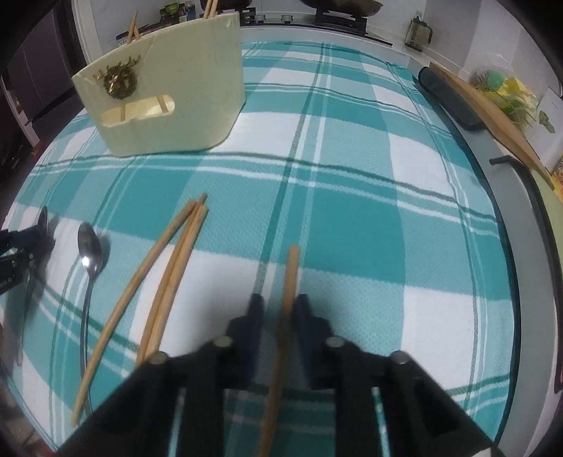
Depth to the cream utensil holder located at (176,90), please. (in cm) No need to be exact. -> Roughly 12 centimetres
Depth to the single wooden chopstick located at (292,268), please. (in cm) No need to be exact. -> Roughly 13 centimetres
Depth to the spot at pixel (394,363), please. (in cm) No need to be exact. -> Roughly 6 centimetres
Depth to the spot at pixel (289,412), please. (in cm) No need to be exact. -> Roughly 10 centimetres
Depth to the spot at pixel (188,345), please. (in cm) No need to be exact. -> Roughly 11 centimetres
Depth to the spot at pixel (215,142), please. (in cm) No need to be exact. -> Roughly 18 centimetres
